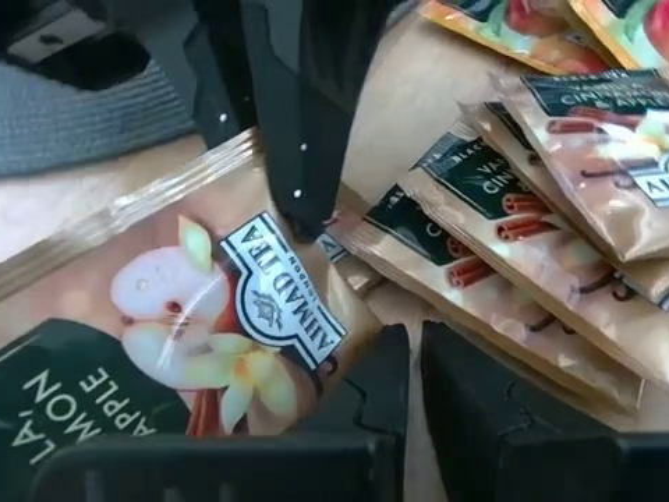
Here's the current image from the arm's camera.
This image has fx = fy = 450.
(1) Need to know the nearer one: the spot at 357,134 or the spot at 593,117.
Solution: the spot at 593,117
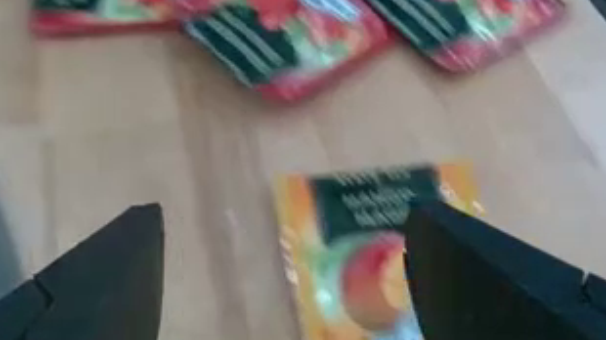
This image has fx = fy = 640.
(2) Need to know the nearer one: the spot at 180,124 or the spot at 223,292.
Solution: the spot at 223,292
